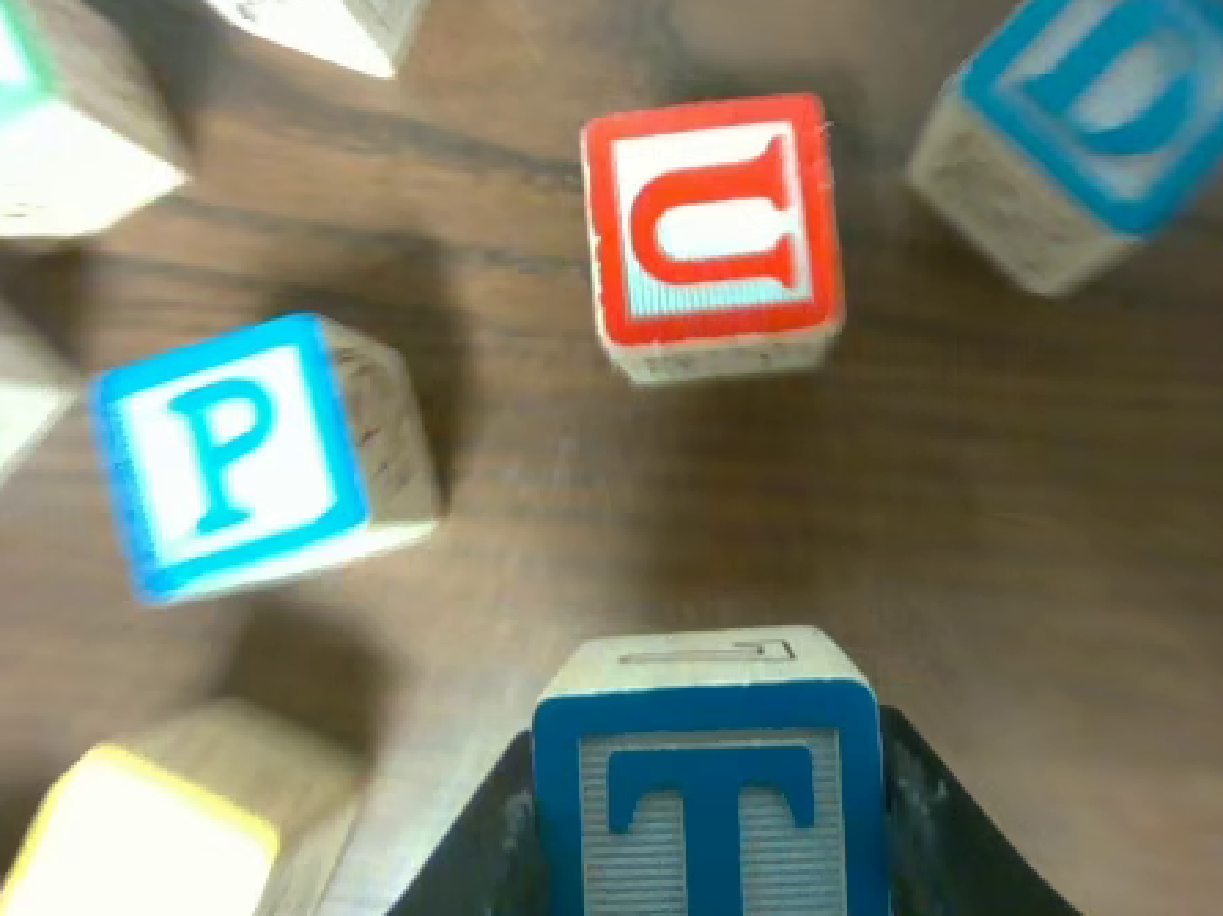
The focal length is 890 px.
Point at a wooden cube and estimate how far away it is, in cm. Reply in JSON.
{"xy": [264, 437], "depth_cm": 11.3}
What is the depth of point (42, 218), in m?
0.137
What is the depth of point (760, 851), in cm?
7.7
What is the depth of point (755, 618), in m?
0.138
